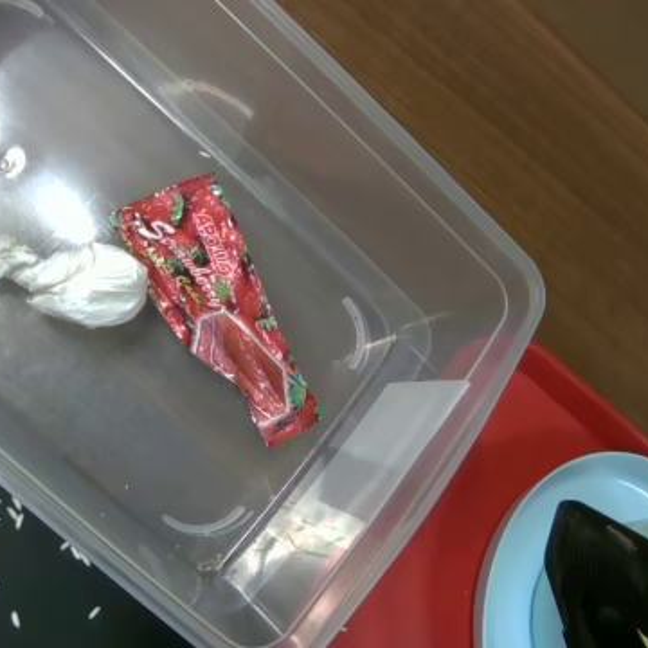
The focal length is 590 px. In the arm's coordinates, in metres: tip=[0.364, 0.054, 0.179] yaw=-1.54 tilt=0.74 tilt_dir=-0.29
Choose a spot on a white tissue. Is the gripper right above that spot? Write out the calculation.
White tissue: pixel (85, 285)
Spot straight below the gripper: (155, 488)
Gap right in the image ≈ -0.037 m
Gap up in the image ≈ 0.083 m
Image right, in the arm's axes = (cos(yaw), sin(yaw)) = (cos(-1.54), sin(-1.54)) = (0.031, -1.000)
Image up, in the arm's axes = (-sin(yaw), cos(yaw)) = (1.000, 0.031)
Move = gap right × image right + gap up × image up = -0.037 × (0.031, -1.000) + 0.083 × (1.000, 0.031) = (0.082, 0.040) m
Target = tip + move = (0.364, 0.054) + (0.082, 0.040) = (0.446, 0.094) m
Distance to move = √(0.082² + 0.040²) = 0.091 m
Lined up (within 0.02 m)? 0.091 ≥ 0.02, so no
